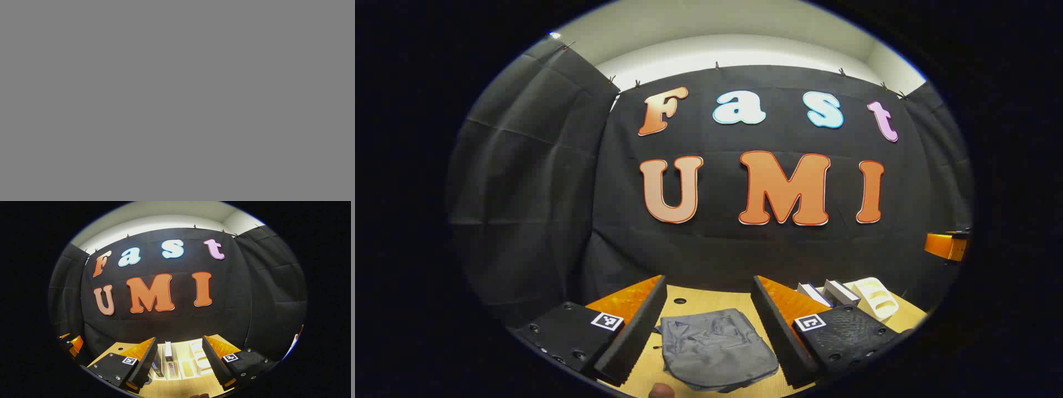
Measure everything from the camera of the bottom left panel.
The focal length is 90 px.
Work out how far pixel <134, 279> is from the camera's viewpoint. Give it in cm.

roughly 67.6 centimetres

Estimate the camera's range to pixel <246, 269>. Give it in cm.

roughly 74.5 centimetres

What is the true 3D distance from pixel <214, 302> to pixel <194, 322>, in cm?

roughly 28.4 centimetres

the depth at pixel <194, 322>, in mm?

roughly 777 millimetres

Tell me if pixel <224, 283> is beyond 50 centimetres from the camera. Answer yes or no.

yes

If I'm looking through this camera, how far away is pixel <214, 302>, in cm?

roughly 77.4 centimetres

